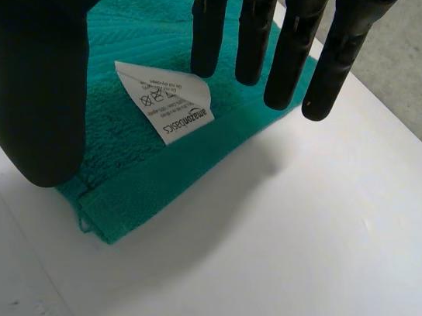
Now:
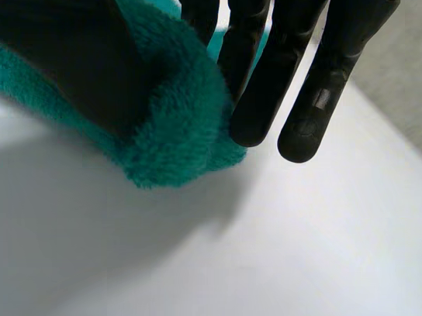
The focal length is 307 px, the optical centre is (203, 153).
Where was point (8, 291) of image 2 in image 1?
out of view
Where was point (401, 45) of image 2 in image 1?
[413, 32]
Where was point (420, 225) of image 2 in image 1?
out of view
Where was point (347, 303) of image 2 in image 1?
out of view
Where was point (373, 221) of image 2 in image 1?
[347, 236]
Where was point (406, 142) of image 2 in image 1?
out of view
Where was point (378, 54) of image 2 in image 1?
[387, 44]
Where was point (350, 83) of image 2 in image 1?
[354, 78]
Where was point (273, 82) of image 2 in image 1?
moved
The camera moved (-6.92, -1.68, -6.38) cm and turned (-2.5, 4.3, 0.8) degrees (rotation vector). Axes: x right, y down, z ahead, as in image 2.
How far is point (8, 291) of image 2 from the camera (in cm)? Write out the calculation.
Match in image 1: out of view, so can't triangulate
Estimated depth ≈ 10.5 cm
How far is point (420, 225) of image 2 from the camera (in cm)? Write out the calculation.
Match in image 1: out of view, so can't triangulate
Estimated depth ≈ 31.4 cm
